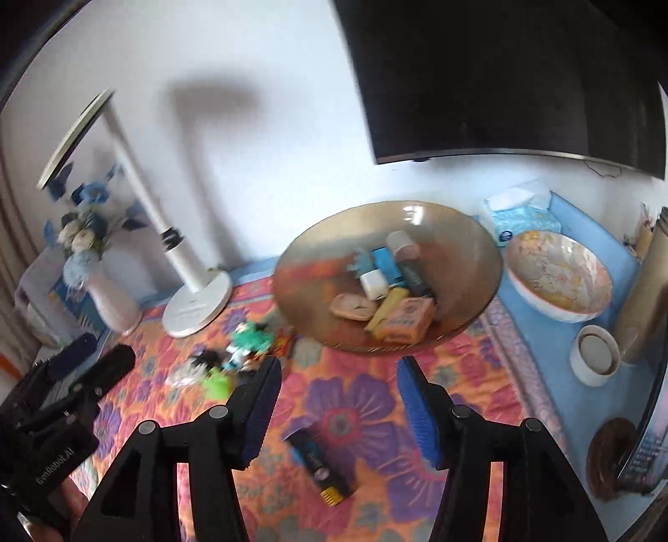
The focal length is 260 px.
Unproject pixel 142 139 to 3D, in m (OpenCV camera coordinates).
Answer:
(-0.360, -0.290, 0.307)

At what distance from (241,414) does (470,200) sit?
500 millimetres

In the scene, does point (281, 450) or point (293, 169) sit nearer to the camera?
point (281, 450)

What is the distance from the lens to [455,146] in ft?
0.89

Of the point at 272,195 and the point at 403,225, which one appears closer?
the point at 403,225

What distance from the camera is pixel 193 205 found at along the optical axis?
0.41 m

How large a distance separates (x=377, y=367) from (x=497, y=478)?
0.551ft

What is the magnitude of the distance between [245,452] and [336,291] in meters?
0.30

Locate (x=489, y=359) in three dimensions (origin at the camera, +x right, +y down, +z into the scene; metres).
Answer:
(0.158, 0.066, 0.228)

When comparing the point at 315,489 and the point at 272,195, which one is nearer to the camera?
the point at 315,489

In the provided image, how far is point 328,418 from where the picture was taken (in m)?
0.23

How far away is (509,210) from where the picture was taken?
0.33 m

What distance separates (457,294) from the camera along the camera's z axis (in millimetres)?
296

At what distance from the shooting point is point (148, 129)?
29.7 centimetres

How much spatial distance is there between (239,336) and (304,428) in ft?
0.42

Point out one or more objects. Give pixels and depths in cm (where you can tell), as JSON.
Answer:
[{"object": "tissue pack", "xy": [521, 212], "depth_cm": 32.2}, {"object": "patterned bowl", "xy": [560, 274]}, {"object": "black tube", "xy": [317, 463], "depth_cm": 19.0}, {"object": "white cup", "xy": [595, 355]}]

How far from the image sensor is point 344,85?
29.3 centimetres

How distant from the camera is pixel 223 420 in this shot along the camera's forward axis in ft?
0.21
